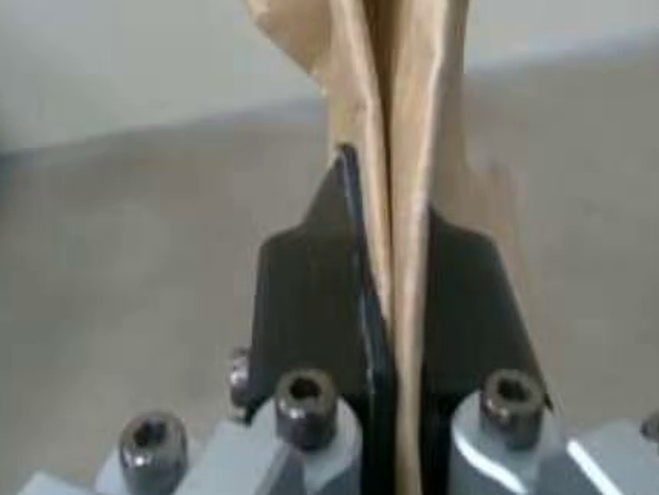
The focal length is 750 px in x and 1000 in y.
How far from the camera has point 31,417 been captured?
0.671m

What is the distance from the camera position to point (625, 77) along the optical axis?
2.060ft

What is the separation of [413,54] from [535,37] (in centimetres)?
61.9

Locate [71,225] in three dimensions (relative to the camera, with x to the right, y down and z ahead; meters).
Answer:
(-0.278, -0.018, 0.805)

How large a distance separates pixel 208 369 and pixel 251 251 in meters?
0.099

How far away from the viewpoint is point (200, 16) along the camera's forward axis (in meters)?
0.739

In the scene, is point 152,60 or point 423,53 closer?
point 423,53

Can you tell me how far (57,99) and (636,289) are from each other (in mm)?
616

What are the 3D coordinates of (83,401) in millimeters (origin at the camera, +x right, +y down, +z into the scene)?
(-216, 102, 656)

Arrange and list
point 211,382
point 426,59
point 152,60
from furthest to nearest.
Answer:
1. point 152,60
2. point 211,382
3. point 426,59

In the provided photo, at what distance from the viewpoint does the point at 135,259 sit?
2.412ft

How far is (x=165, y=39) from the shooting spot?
29.92 inches

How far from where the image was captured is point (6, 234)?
0.842 metres

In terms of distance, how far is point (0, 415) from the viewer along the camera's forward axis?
2.249 feet

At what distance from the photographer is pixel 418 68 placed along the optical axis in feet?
0.360

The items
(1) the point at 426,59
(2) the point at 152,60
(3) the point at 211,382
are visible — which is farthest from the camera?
(2) the point at 152,60

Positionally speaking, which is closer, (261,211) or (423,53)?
(423,53)

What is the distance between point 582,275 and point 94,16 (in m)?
0.507

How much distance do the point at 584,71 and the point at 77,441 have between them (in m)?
0.493

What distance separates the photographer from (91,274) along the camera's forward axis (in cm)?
74.6

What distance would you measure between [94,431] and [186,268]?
138 millimetres

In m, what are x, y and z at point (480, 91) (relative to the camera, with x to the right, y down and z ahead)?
(0.136, -0.106, 0.686)
